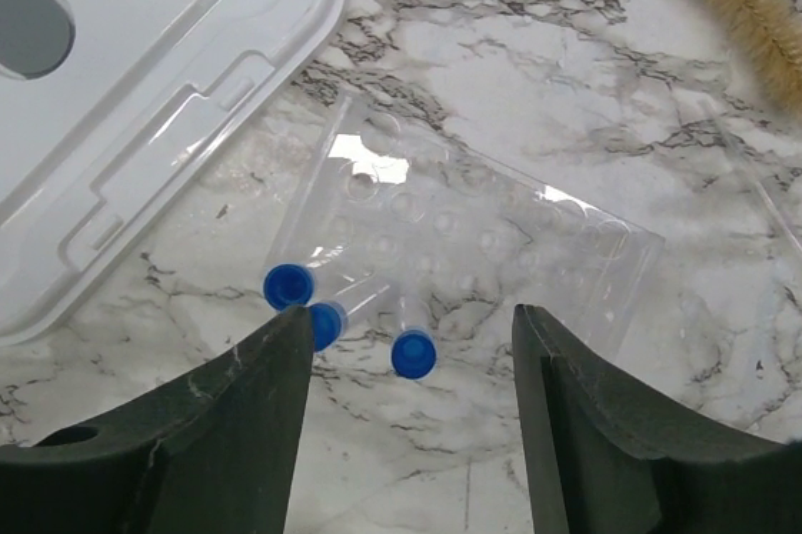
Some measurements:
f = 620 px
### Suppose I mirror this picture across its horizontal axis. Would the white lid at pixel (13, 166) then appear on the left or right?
left

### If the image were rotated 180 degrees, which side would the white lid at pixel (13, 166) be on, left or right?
right

